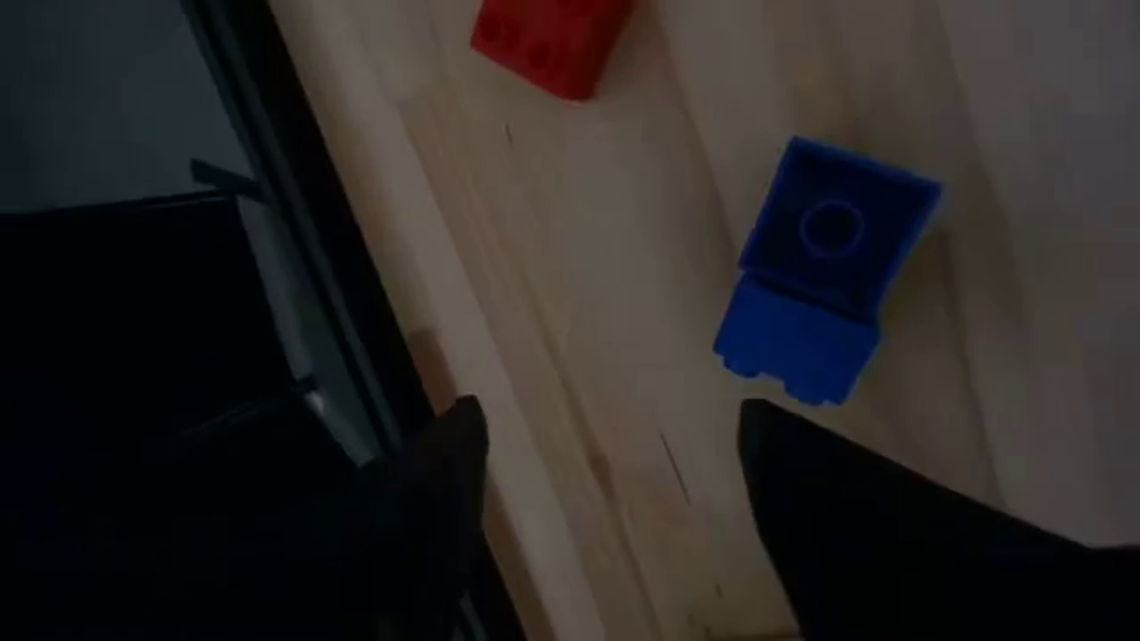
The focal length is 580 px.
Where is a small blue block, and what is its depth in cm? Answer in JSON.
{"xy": [825, 267], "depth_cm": 12.6}
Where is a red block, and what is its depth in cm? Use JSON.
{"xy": [556, 36], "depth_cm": 14.5}
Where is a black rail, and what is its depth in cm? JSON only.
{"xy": [335, 253], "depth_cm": 21.5}
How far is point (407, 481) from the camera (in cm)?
7.0
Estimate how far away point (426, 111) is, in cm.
19.0
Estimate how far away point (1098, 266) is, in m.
0.125
